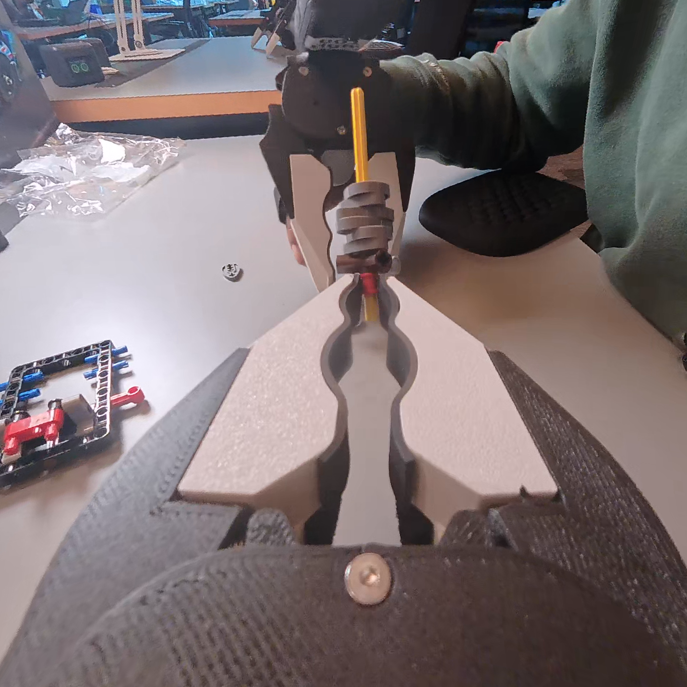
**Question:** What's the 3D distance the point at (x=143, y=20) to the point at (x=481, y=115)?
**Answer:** about 535.7 cm

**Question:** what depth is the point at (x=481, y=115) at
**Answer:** about 37.7 cm

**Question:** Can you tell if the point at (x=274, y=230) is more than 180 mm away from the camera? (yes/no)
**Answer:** yes

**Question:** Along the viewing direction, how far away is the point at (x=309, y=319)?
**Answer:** about 10.7 cm

